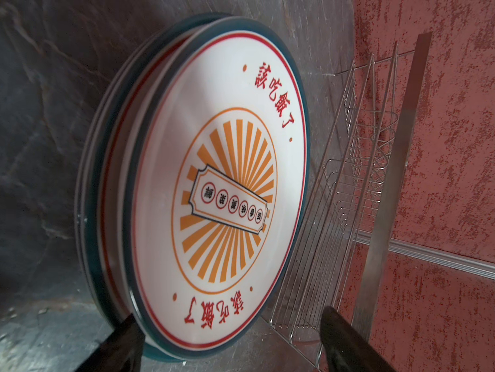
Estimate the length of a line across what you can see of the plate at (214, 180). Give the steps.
Actual size ~ 16.0 cm
Opposite edges: (201, 356), (225, 18)
Apparent size = sqrt((225 - 201)**2 + (356 - 18)**2) = 339 px
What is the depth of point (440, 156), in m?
0.51
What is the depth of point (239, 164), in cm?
14.5
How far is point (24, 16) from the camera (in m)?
0.08
